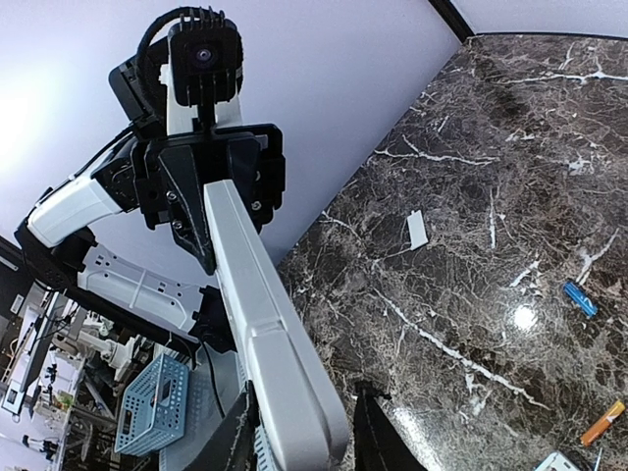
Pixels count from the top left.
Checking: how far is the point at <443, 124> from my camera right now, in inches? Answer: Approximately 20.3 in.
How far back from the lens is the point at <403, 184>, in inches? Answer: Approximately 20.5 in.
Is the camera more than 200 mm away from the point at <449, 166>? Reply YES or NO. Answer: YES.
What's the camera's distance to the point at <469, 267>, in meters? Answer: Approximately 0.350 m.
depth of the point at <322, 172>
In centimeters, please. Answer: Approximately 68.6 cm.
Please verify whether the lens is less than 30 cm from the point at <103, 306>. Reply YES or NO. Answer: NO.
